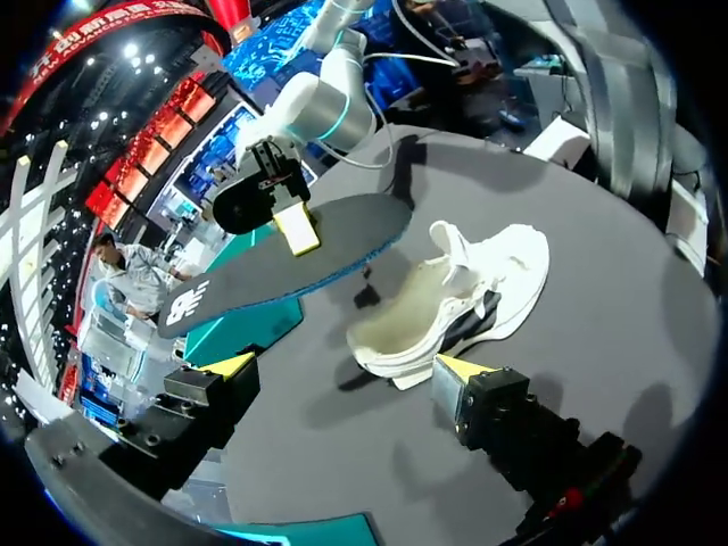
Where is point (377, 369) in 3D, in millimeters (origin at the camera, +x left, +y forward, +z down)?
(-23, 256, 109)

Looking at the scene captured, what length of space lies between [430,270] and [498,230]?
0.614ft

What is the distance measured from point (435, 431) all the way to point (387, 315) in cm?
16.4

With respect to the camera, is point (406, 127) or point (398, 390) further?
point (406, 127)

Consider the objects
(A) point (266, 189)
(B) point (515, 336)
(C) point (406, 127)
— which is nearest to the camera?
(A) point (266, 189)

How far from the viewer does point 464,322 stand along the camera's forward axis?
232 millimetres

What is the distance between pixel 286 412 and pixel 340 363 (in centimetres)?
15.0

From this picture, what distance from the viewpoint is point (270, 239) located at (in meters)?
0.203

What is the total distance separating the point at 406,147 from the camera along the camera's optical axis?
0.684m

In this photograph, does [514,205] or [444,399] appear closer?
[444,399]

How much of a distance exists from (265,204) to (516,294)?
304 mm

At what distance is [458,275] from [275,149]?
20.9 cm

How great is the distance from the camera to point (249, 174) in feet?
0.725

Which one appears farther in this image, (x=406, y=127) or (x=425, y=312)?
(x=406, y=127)

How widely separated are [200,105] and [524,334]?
243.87 inches

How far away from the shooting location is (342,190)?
29.42 inches

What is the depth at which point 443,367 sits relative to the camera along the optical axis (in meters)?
0.093

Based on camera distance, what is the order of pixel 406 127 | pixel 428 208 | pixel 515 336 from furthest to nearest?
pixel 406 127 → pixel 428 208 → pixel 515 336

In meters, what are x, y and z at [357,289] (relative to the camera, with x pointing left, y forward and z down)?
(-0.002, 0.460, 0.032)

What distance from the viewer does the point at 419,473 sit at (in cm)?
21.4

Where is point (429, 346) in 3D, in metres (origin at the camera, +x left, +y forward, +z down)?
(-0.075, 0.232, 0.076)

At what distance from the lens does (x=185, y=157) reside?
13.182ft

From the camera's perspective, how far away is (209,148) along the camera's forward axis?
4163 mm
